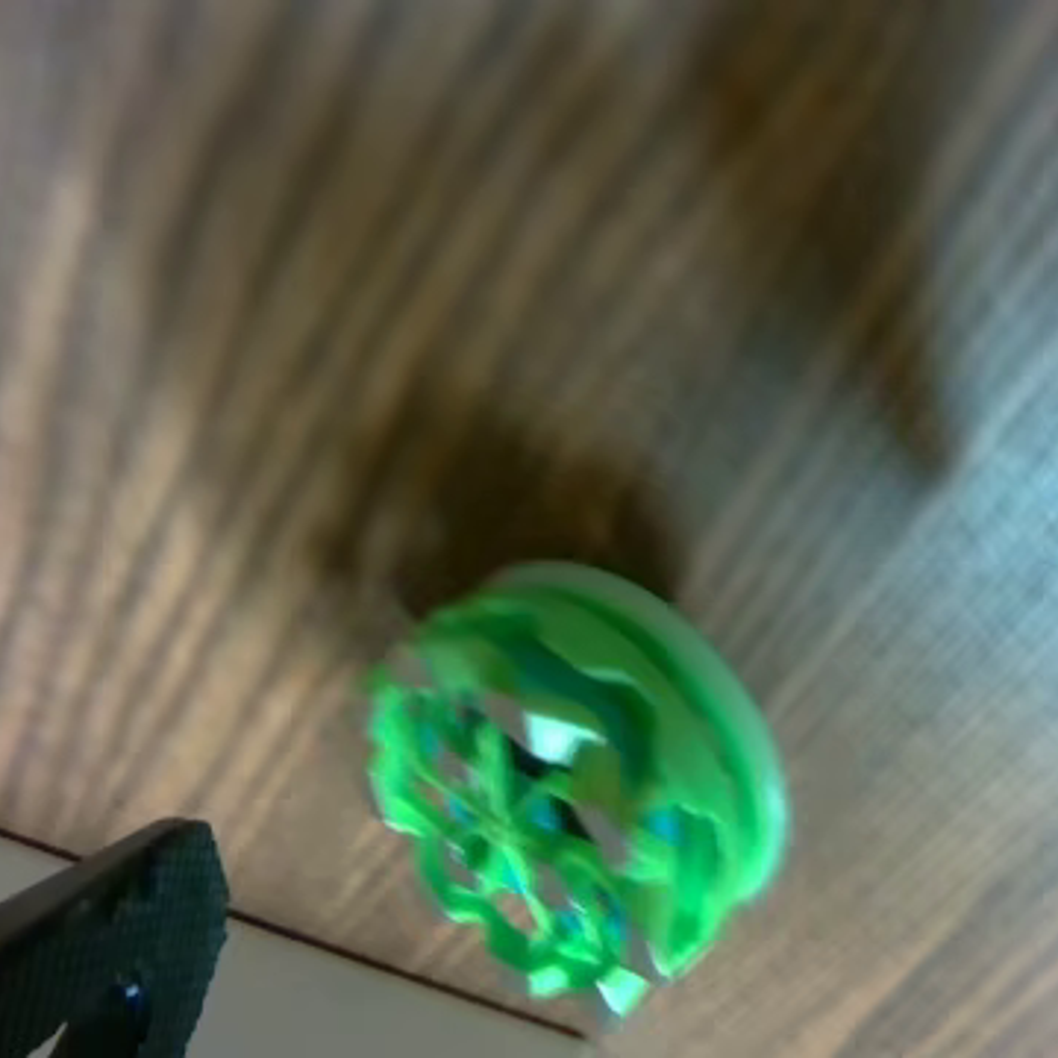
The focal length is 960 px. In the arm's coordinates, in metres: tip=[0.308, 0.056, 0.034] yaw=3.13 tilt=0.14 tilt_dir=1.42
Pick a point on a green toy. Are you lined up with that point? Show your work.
Green toy: pixel (580, 783)
Where the gripper would land: (657, 852)
Error right in the image ≈ -0.008 m
Error up in the image ≈ 0.005 m
Image right, in the arm's axes = (cos(yaw), sin(yaw)) = (cos(3.13), sin(3.13)) = (-1.000, 0.012)
Image up, in the arm's axes = (-sin(yaw), cos(yaw)) = (-0.012, -1.000)
Move = error right × image right + error up × image up = -0.008 × (-1.000, 0.012) + 0.005 × (-0.012, -1.000) = (0.008, -0.005) m
Target = tip + move = (0.308, 0.056) + (0.008, -0.005) = (0.316, 0.051) m
Length of the move = √(0.008² + (-0.005)²) = 0.009 m
Lined up (within 0.02 m)? 0.009 < 0.02, so yes
